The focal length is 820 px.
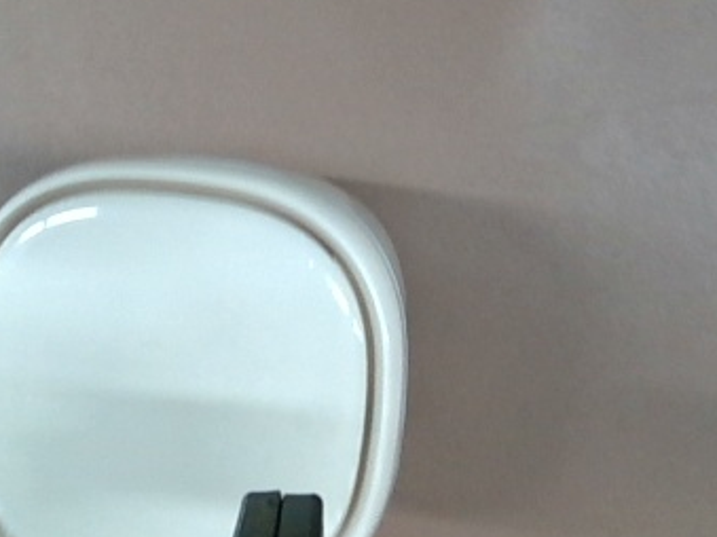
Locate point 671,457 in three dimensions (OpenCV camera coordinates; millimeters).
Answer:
(134, 81, 355)

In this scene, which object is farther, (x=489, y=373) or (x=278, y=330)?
(x=489, y=373)

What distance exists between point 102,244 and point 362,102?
0.500ft

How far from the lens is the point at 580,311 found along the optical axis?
0.350m

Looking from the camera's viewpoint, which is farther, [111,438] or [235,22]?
[235,22]

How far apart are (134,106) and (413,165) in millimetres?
125

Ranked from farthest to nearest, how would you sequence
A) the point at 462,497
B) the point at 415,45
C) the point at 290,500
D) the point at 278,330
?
the point at 462,497, the point at 415,45, the point at 278,330, the point at 290,500

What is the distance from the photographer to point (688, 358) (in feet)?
1.143

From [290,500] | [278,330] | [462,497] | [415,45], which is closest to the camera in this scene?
[290,500]

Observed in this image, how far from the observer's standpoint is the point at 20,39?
13.99 inches

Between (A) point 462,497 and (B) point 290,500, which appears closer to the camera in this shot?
(B) point 290,500

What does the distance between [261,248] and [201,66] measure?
155mm

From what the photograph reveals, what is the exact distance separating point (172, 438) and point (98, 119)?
179mm

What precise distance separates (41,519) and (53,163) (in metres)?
0.175

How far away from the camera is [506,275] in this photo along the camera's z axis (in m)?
0.350

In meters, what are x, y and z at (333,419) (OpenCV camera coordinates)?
(-0.007, 0.042, 0.229)

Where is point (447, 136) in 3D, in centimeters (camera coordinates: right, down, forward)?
(3.7, -5.6, 34.5)

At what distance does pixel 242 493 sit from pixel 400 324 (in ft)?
0.221

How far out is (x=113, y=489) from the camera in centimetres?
23.9

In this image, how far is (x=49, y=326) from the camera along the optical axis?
23.3 centimetres

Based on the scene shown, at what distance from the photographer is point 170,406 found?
0.765ft

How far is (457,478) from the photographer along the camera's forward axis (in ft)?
1.195

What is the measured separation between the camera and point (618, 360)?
351mm
